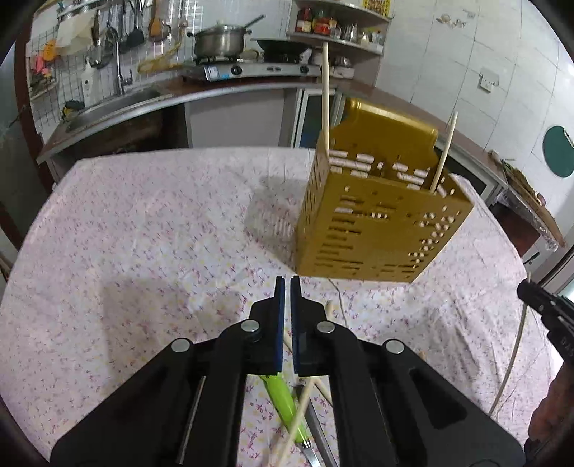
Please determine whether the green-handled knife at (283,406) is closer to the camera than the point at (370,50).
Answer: yes
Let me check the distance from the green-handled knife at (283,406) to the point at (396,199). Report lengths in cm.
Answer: around 19 cm
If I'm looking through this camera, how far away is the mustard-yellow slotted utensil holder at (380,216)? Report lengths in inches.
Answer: around 7 in
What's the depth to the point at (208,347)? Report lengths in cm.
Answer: around 6 cm
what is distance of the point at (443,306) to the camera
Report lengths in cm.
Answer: around 22 cm
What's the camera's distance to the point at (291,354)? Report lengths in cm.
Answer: around 17 cm
